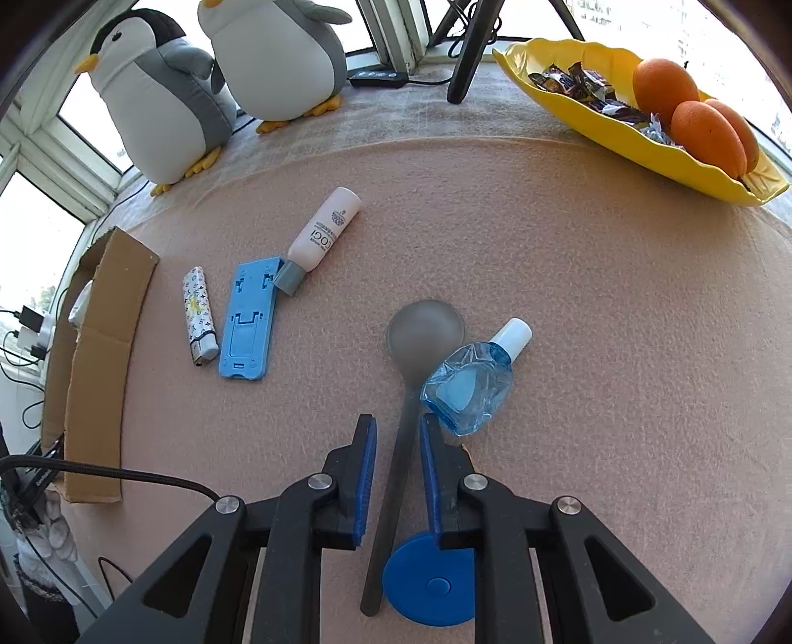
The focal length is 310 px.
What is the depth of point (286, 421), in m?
0.15
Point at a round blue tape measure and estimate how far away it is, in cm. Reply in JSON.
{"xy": [427, 582], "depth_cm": 10.0}
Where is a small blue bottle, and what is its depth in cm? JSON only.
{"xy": [466, 390], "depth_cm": 11.8}
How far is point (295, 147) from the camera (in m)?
0.23
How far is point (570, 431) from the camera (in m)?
0.12
